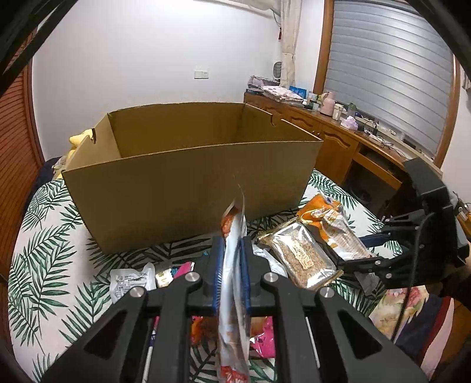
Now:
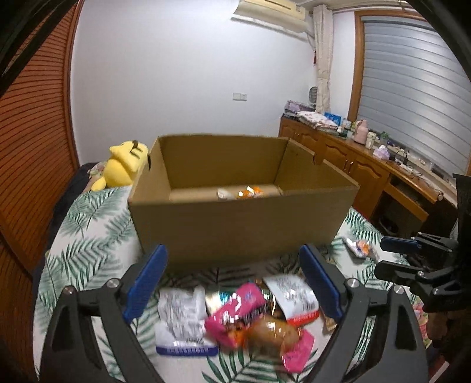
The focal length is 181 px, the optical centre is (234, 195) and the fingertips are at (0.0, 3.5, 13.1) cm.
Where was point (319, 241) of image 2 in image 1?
[282, 204]
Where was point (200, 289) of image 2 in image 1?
[150, 266]
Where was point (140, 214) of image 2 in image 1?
[74, 179]
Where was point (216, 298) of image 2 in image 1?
[167, 274]
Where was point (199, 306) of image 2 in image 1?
[148, 285]
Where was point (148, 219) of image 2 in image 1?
[85, 183]
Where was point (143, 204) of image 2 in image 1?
[78, 168]
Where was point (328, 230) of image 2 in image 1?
[293, 191]
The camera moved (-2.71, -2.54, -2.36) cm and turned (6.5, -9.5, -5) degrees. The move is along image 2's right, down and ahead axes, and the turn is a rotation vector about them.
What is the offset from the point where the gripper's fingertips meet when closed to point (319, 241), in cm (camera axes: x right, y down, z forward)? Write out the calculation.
Same point in image 1: (282, 204)
Lens distortion: too large to triangulate
Depth by eye ≈ 27.5 cm
Right of the camera ≈ 14.4 cm
Down from the camera ≈ 7.6 cm
Offset = (right, down, depth) - fingertips = (14.4, 7.6, 27.5) - (0.0, 3.5, 13.1) = (14.4, 4.1, 14.4) cm
Is that point where the fingertips would close? no
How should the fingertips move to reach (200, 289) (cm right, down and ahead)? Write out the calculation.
Same point in image 1: (150, 266)
Lens distortion: too large to triangulate
Depth by eye ≈ 19.2 cm
Right of the camera ≈ -4.0 cm
Down from the camera ≈ 11.2 cm
Offset = (right, down, depth) - fingertips = (-4.0, 11.2, 19.2) - (0.0, 3.5, 13.1) = (-4.0, 7.7, 6.1) cm
Is that point where the fingertips would close? no
